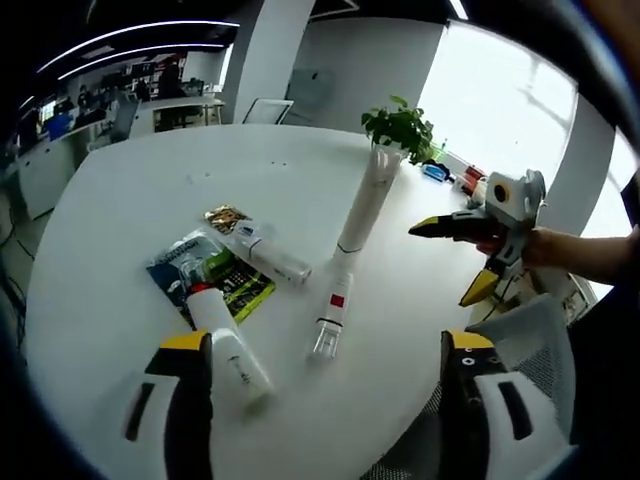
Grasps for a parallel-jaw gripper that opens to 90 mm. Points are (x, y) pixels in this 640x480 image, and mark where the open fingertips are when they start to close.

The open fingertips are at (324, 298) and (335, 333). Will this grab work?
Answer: No

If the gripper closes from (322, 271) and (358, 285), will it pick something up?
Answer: No

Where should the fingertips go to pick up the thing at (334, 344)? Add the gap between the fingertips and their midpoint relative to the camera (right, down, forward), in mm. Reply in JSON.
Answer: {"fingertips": [[309, 310], [348, 323]], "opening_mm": 50, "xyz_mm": [6, 94, 243]}

